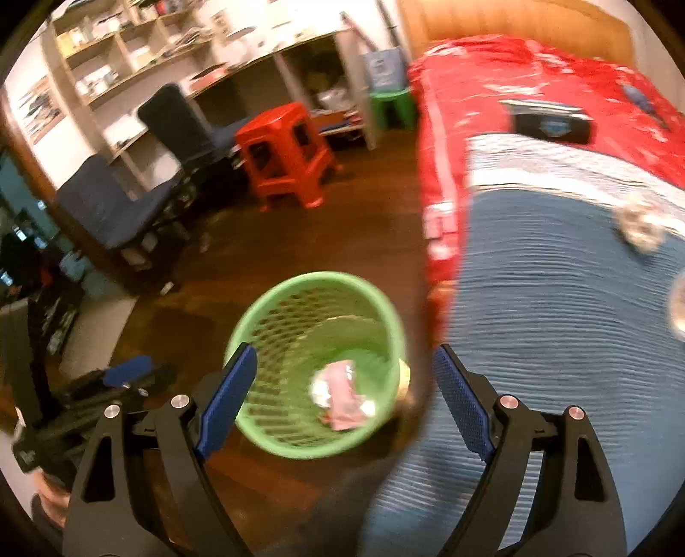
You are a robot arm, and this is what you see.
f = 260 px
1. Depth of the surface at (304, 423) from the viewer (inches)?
16.4
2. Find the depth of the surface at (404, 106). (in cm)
136.5
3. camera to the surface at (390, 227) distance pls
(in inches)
39.9
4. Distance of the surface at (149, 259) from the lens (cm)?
102.4
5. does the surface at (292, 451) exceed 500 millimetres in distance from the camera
No.
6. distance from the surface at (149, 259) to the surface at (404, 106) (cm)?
167.1
